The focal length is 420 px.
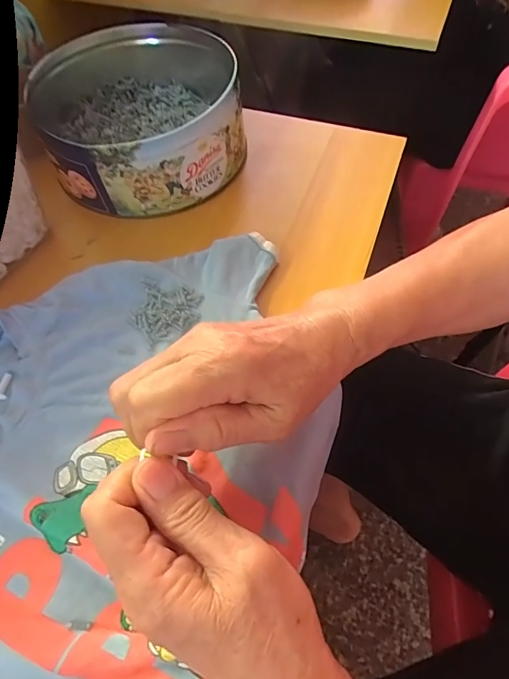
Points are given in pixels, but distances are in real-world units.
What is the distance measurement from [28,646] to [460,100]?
865 millimetres

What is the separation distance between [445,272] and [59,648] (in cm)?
29.9

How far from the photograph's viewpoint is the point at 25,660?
210 millimetres

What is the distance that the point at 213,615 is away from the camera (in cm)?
16.3

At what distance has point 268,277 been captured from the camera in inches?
13.21

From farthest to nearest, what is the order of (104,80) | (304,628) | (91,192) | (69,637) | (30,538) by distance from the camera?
(104,80) → (91,192) → (30,538) → (69,637) → (304,628)

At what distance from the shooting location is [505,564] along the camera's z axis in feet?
1.12

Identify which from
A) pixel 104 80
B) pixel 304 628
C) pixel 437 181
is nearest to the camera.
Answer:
pixel 304 628

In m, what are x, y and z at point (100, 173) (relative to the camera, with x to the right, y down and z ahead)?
(-0.124, -0.133, 0.339)

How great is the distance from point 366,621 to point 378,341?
0.61 meters

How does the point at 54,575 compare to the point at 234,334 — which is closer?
the point at 234,334

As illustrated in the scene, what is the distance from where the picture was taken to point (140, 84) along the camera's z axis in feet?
1.50

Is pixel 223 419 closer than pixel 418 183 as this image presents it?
Yes

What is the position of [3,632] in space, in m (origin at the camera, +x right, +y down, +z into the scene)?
(-0.129, 0.150, 0.216)

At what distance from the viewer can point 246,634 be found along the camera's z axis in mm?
164

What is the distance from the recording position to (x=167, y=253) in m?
0.41

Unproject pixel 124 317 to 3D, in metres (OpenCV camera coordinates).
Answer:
(-0.098, -0.017, 0.319)

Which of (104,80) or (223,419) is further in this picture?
(104,80)

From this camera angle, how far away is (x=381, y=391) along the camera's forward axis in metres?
0.39

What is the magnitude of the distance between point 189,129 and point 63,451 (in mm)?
254

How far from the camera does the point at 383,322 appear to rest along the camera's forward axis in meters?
0.24

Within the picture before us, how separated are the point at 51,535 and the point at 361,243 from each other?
329 millimetres

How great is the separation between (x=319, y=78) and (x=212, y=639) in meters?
0.81
